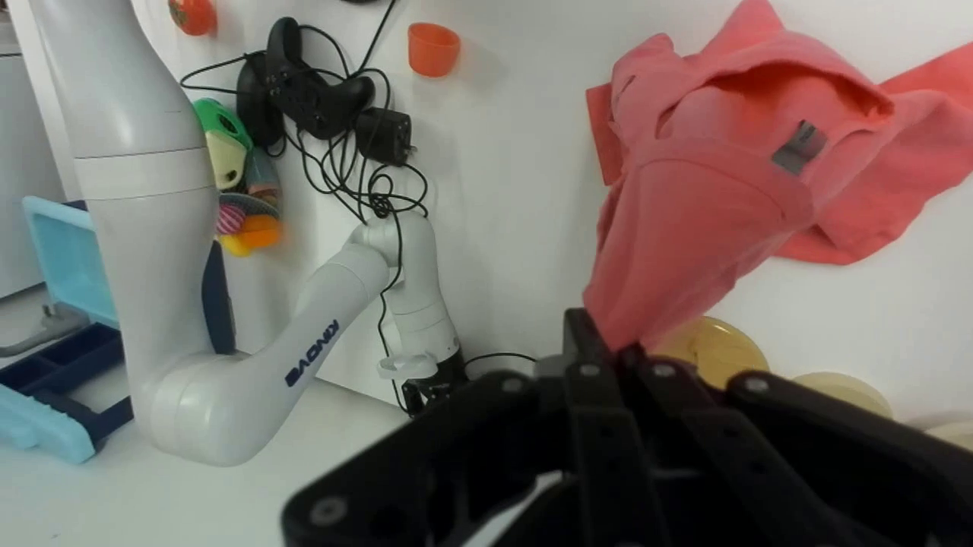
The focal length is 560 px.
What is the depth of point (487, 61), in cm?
63.9
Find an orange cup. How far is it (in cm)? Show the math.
Position in the image: (434, 40)
Edges: (408, 50), (459, 50)
Size in pixels = 459 − 408 = 51 px
Actual size ≈ 5.7 cm
Depth = focal length × actual size / size in pixels = 560 × 5.7 / 51 = 62.6 cm
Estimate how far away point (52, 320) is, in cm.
113.5
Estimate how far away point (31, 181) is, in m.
1.116
